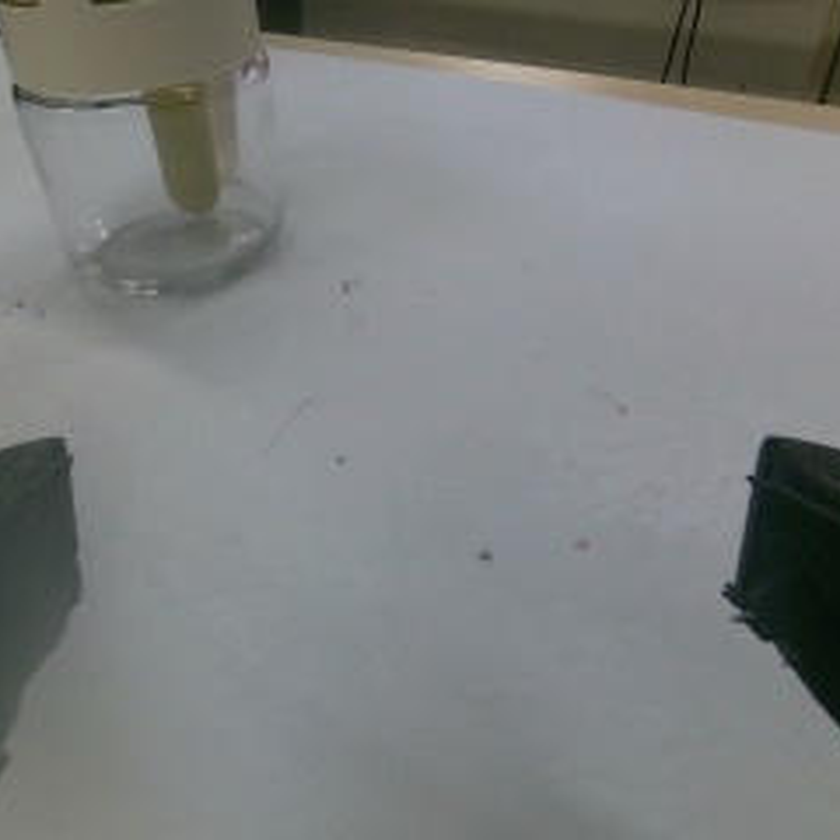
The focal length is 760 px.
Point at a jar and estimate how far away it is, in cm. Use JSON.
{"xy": [152, 166], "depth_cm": 23.8}
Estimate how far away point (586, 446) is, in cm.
19.3
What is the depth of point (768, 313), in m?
0.23
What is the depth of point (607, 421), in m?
0.20
